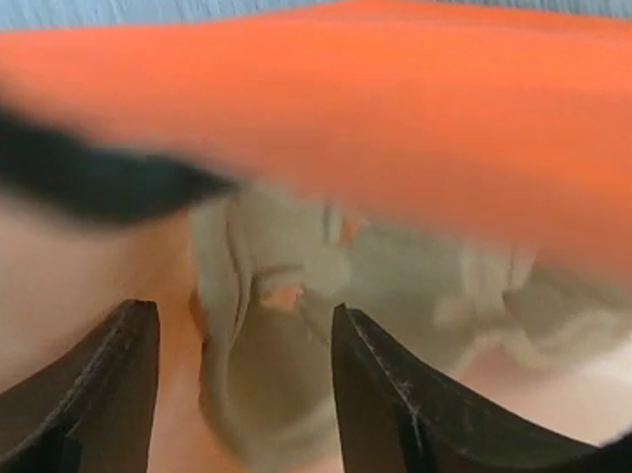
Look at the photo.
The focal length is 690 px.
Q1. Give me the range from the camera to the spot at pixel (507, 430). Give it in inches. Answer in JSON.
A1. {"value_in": 3.2}

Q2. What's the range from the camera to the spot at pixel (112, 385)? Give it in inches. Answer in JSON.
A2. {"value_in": 3.9}

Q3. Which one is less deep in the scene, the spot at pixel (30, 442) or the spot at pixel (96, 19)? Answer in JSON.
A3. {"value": "spot at pixel (30, 442)"}

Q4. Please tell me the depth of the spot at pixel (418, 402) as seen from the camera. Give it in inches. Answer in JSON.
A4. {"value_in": 3.6}

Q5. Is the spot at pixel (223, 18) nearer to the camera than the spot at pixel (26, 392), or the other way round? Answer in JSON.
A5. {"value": "spot at pixel (26, 392)"}

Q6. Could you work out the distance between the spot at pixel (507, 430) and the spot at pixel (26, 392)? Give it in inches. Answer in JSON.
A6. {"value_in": 2.5}

